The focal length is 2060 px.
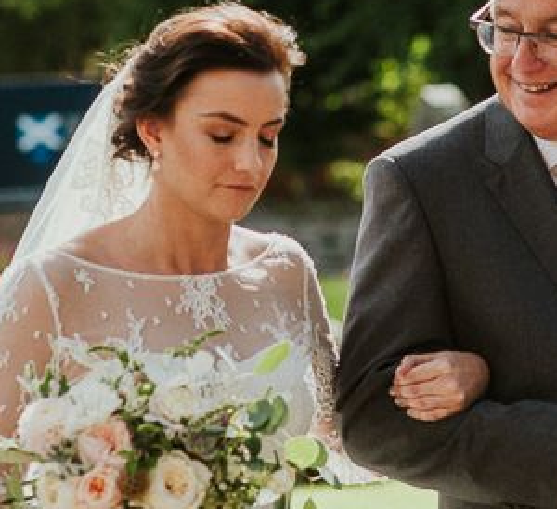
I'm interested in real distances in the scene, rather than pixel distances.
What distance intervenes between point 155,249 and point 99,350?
519 millimetres

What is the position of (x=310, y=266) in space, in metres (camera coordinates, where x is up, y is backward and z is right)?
(-0.03, -4.53, 0.07)

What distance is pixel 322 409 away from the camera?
4.36 meters

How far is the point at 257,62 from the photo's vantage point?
4219 millimetres

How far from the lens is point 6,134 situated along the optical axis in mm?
19895

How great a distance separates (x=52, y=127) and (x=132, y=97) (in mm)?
15761

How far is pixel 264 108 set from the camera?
4186 mm

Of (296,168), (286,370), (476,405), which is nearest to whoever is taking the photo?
(476,405)

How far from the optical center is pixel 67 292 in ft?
13.9

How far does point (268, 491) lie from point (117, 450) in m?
0.41

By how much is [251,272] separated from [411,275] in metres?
0.71

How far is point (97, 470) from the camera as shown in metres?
3.57

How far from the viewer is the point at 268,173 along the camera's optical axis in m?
4.21

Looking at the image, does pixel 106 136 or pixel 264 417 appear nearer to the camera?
pixel 264 417

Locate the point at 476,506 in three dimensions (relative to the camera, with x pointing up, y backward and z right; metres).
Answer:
(-0.46, -3.77, 0.36)

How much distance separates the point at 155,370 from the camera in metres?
3.99

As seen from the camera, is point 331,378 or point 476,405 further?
point 331,378

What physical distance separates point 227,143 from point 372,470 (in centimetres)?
72

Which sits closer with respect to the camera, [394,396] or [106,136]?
[394,396]

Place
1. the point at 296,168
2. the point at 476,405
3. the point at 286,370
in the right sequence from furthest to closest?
the point at 296,168, the point at 286,370, the point at 476,405

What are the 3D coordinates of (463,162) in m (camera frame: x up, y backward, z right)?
(0.17, -3.86, 0.35)

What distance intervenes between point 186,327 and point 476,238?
2.51 feet

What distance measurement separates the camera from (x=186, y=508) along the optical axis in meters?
3.60
